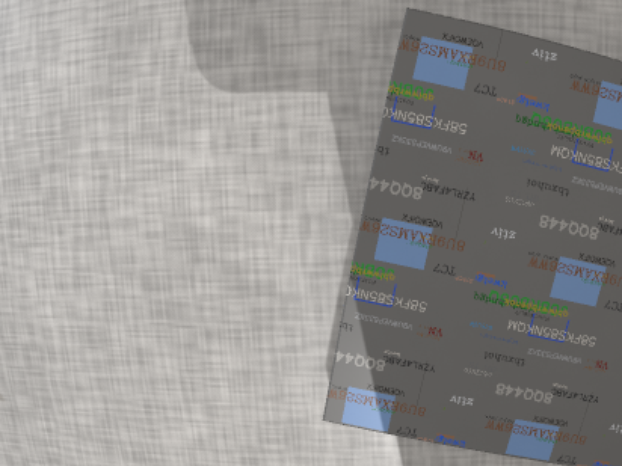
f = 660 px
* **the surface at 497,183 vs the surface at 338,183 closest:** the surface at 497,183
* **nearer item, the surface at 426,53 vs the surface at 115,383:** the surface at 426,53
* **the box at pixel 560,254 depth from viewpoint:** 22 cm
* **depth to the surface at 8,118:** 28 cm
